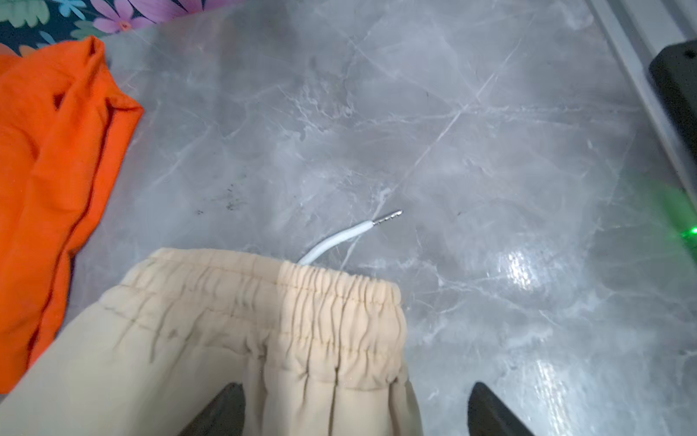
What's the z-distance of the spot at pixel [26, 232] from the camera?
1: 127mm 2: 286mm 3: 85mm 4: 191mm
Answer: 4
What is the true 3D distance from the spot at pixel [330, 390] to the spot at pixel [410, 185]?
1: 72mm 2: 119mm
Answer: 2
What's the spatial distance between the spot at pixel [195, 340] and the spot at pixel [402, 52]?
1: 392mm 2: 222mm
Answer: 2
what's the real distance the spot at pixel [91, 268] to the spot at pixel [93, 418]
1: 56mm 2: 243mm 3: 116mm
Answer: 3
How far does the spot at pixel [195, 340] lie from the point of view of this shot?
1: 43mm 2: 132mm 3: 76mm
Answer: 2
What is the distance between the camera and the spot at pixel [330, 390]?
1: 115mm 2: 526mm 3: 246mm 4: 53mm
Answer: 1
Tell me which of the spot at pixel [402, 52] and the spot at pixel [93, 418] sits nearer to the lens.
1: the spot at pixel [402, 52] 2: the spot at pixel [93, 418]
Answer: 2
